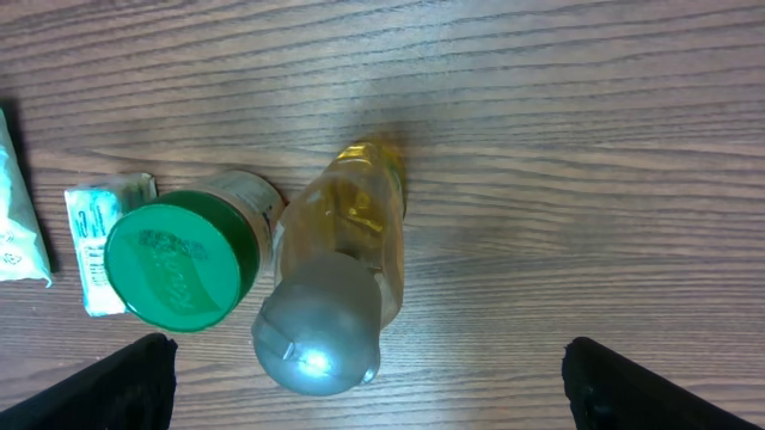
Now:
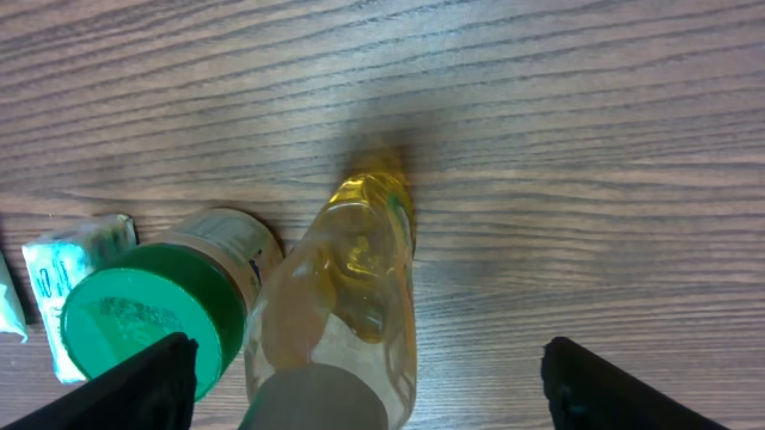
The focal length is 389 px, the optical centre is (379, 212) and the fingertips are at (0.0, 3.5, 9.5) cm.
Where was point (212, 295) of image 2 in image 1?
[233, 233]
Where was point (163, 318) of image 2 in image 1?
[192, 249]
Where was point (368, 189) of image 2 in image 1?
[369, 151]
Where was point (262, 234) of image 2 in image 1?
[272, 194]
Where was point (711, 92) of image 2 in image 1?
[663, 88]
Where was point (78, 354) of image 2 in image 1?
[116, 278]
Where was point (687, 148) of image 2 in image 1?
[641, 135]
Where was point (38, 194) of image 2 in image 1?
[70, 151]
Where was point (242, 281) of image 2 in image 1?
[256, 227]
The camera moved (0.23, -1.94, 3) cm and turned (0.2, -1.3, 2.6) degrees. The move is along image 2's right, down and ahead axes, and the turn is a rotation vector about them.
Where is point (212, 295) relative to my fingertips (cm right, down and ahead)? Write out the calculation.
In image 1: (233, 233)
Lens distortion: small
Corrected for the turn = (233, 233) rotated by (-0.2, 1.3, -2.6) degrees = (244, 241)
Parallax in y = 241 - 295 = -54 px
Pixels from centre = 241 - 212 = 29 px
Depth = (focal length * move down - pixels from centre * move ahead) / parallax = (389 * (-1.94) - 29 * 3) / (-54) = (-754.66 - 87) / (-54) = -841.66 / (-54) = 15.6 cm
Right of the camera = (x - centre x) * depth / focal length = (212 - 379) * 15.6 / 389 = -6.7 cm
Down from the camera = (y - centre y) * depth / focal length = (295 - 212) * 15.6 / 389 = 3.3 cm
From the fingertips = (right, down, depth) - fingertips = (-6.7, 3.3, 15.6) - (0.0, 3.5, 9.5) = (-6.7, -0.2, 6.1) cm
Would closing now pinch that exact spot? no
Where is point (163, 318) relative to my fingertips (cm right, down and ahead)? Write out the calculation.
In image 1: (192, 249)
Lens distortion: small
Corrected for the turn = (192, 249) rotated by (-0.2, 1.3, -2.6) degrees = (205, 258)
Parallax in y = 258 - 318 = -60 px
Pixels from centre = 258 - 212 = 46 px
Depth = (focal length * move down - pixels from centre * move ahead) / parallax = (389 * (-1.94) - 46 * 3) / (-60) = (-754.66 - 138) / (-60) = -892.66 / (-60) = 14.9 cm
Right of the camera = (x - centre x) * depth / focal length = (163 - 379) * 14.9 / 389 = -8.3 cm
Down from the camera = (y - centre y) * depth / focal length = (318 - 212) * 14.9 / 389 = 4.1 cm
From the fingertips = (right, down, depth) - fingertips = (-8.3, 4.1, 14.9) - (0.0, 3.5, 9.5) = (-8.3, 0.6, 5.4) cm
Would closing now pinch that exact spot? no
